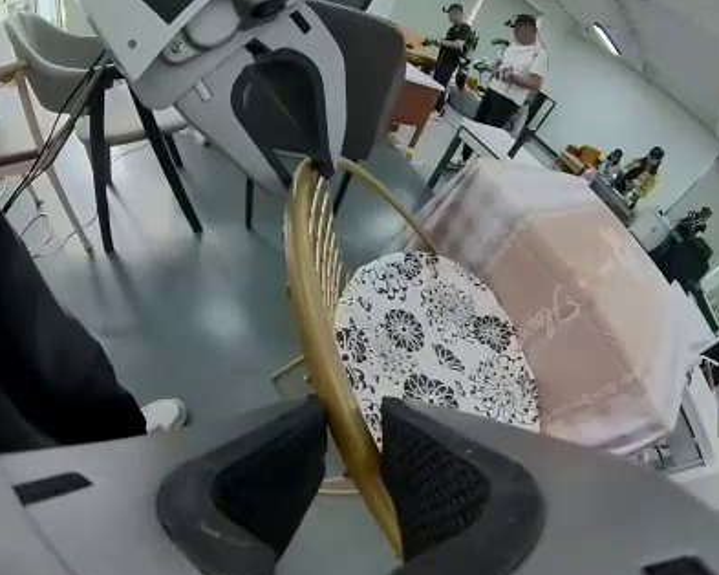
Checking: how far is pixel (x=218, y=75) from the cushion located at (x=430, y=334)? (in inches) 17.5 in.
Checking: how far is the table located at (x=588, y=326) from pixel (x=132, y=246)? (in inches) 50.1 in.
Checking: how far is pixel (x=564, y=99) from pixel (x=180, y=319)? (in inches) 253.5 in.
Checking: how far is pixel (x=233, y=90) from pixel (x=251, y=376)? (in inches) 30.2 in.
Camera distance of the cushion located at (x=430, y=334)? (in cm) 46.2 cm.
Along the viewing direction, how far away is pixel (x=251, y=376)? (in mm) 751 mm.
